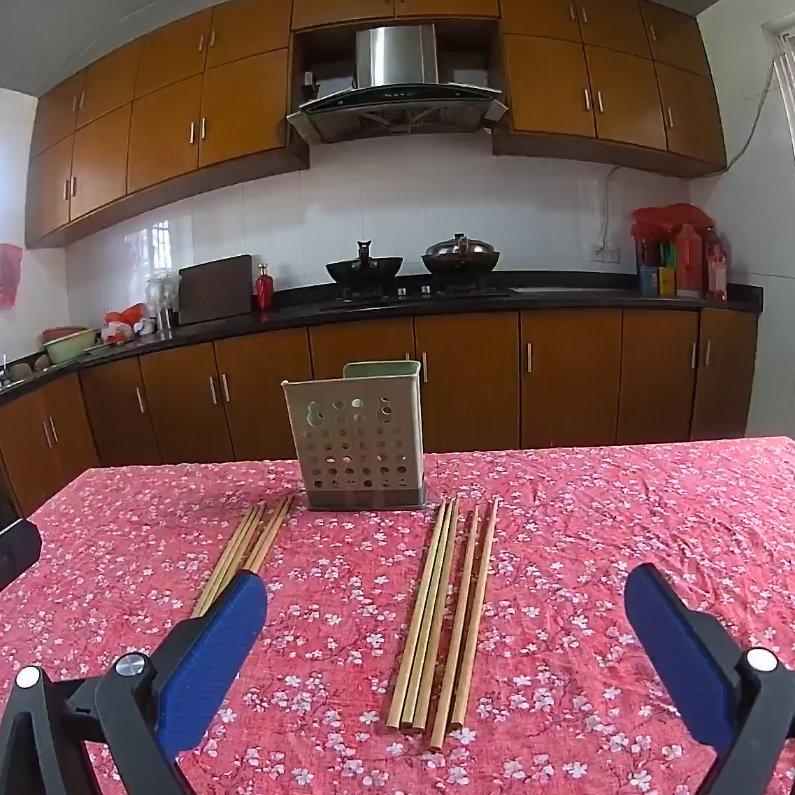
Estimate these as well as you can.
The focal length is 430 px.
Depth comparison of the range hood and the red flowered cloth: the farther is the range hood.
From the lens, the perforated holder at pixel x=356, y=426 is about 16.2 inches away.
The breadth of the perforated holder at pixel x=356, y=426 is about 5.1 inches.
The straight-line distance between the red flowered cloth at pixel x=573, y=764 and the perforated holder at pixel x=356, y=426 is 13.4 inches.
